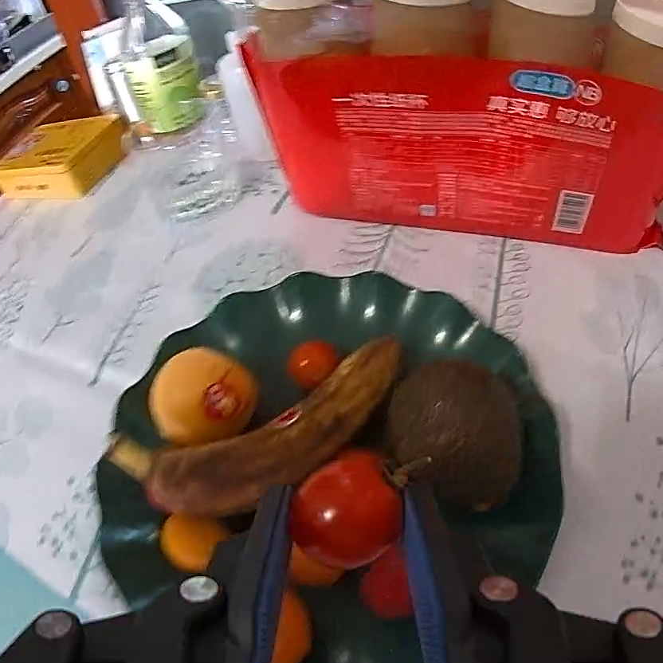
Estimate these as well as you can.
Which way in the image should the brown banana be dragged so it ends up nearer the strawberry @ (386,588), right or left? right
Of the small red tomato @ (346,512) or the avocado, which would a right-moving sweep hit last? the avocado
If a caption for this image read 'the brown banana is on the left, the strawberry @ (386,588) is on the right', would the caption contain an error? no
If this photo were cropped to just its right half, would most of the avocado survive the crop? yes
